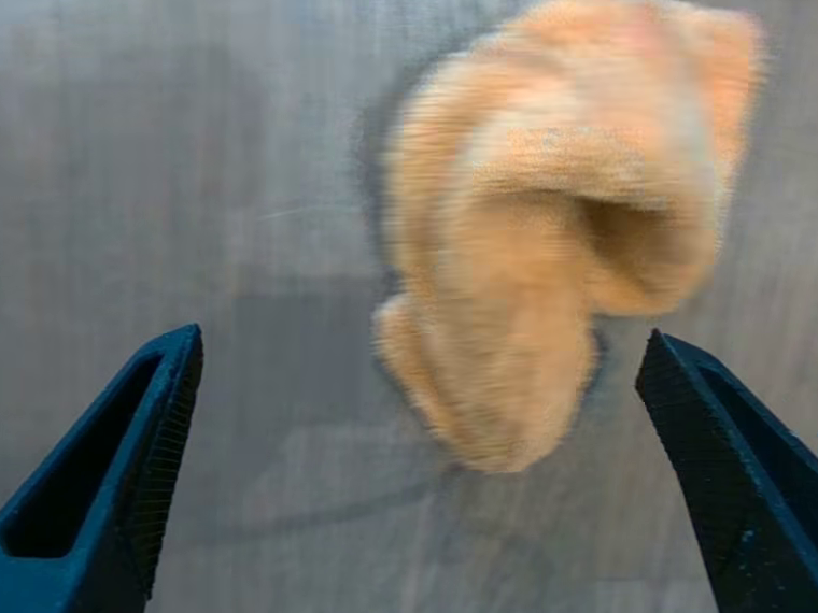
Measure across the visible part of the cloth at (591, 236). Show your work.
Real span ≈ 9.8 cm
Edge pixels: (384, 190), (713, 264)
Apparent span = √((713 - 384)² + (264 - 190)²) = 337 px
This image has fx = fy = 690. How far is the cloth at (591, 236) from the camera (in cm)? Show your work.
Distance = focal length × real span / apparent span = 690 × 9.8 / 337 = 20.1 cm
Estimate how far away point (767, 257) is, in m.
0.235
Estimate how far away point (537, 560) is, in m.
0.273
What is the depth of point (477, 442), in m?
0.231
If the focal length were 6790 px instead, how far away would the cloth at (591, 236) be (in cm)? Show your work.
Distance = focal length × real span / apparent span = 6790 × 9.8 / 337 = 197.5 cm
